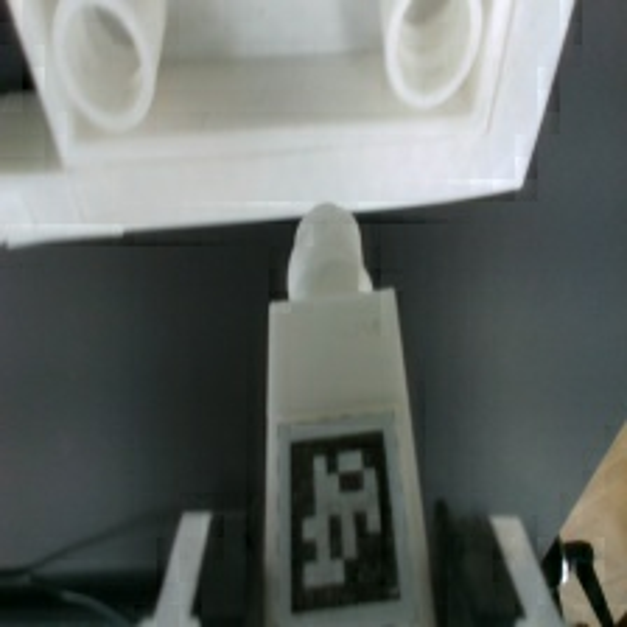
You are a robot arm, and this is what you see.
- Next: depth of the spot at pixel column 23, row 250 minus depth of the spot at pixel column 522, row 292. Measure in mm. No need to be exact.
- around -37 millimeters
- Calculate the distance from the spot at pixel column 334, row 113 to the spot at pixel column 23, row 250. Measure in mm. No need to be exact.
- around 171 millimeters
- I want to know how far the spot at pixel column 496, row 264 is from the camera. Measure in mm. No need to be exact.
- around 255 millimeters
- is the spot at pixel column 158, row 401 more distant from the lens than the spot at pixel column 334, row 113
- yes
